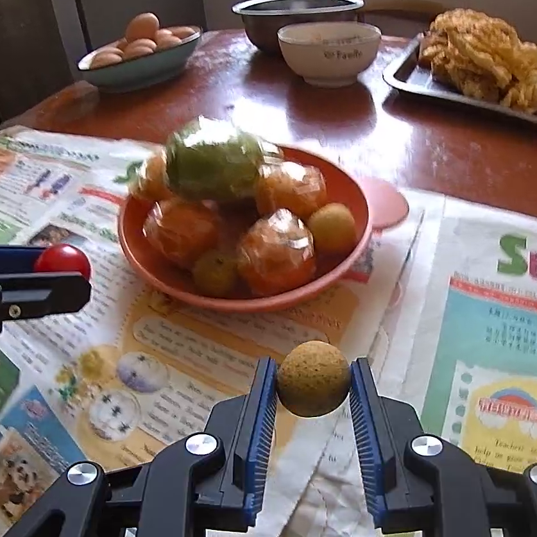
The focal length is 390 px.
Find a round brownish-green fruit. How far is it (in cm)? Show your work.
Location: (315, 370)
Opposite edges: (313, 341), (313, 416)
Size in pixels = 416 - 341 = 75 px
Real size ≈ 2.3 cm
Depth = focal length · real size / size in pixels = 390 · 2.3 / 75 = 12.0 cm
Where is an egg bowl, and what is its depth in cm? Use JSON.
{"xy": [144, 72], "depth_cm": 41.7}
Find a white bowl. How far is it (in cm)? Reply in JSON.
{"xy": [329, 54], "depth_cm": 34.8}
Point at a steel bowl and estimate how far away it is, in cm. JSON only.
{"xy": [265, 17], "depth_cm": 42.7}
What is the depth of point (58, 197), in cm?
28.0
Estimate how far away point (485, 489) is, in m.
0.07
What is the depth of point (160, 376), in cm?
17.2
